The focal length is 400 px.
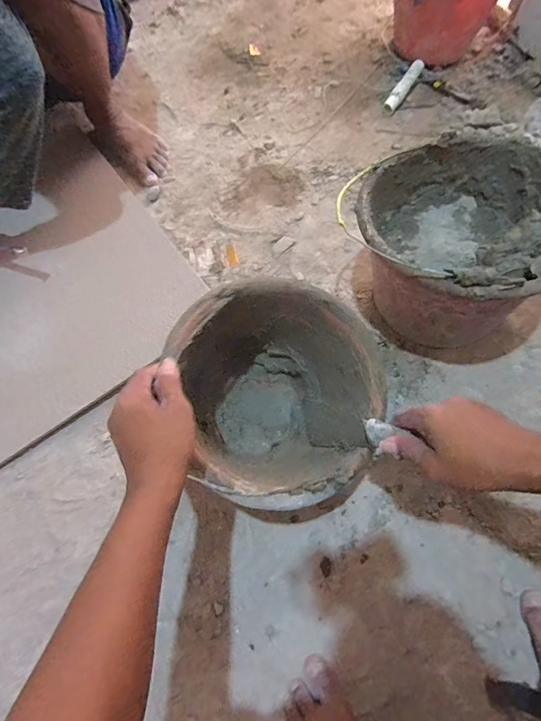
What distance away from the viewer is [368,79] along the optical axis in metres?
0.911

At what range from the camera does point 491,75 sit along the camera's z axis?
901 millimetres

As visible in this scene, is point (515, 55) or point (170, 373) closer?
point (170, 373)

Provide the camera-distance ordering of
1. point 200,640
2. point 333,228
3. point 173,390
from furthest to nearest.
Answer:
point 333,228
point 200,640
point 173,390

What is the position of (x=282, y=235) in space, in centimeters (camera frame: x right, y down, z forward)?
(2.3, -23.4, 74.6)

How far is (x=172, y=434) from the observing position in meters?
0.342

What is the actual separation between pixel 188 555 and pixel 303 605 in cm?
16.5

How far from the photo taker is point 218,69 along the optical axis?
0.958 metres

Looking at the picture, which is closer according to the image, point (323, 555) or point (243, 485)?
point (243, 485)

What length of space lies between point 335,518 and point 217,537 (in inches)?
6.51

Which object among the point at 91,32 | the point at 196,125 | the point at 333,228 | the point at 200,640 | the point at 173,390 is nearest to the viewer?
the point at 173,390

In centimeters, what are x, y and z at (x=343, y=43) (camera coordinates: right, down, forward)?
(17.9, -77.3, 97.3)

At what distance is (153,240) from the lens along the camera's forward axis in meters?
0.727

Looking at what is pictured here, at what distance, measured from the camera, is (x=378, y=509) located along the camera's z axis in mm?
556

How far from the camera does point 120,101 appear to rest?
918mm

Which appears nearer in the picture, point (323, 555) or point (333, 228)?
point (323, 555)

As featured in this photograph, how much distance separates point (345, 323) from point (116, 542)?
0.333 metres

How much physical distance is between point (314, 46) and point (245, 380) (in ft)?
2.933

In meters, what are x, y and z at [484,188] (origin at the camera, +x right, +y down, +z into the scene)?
(0.323, -0.260, 0.603)

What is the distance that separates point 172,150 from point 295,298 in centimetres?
56.8

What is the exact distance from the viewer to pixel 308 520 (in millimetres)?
552

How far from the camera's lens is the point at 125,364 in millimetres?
640

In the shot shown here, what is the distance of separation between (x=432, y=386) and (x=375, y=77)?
2.476ft
